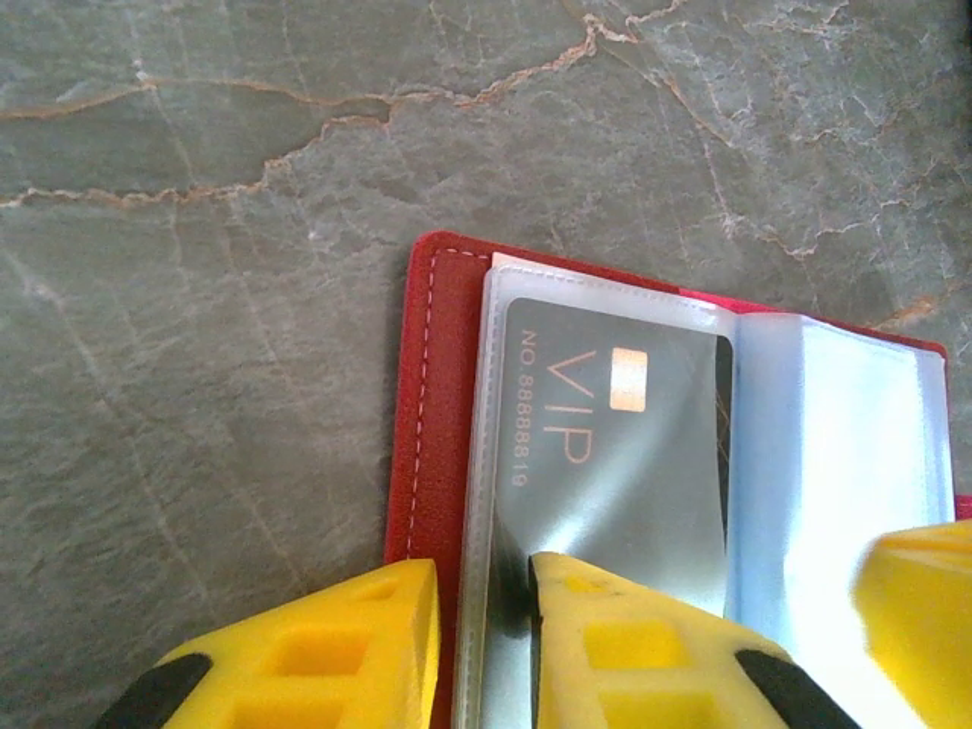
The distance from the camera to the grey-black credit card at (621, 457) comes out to 104 mm.
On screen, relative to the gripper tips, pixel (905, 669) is lower.
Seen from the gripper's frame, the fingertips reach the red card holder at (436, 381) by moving 8 mm to the left, 28 mm up and 15 mm forward.
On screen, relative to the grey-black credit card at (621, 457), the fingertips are lower.
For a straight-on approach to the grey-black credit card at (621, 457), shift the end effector 24 mm to the right and 12 mm up.
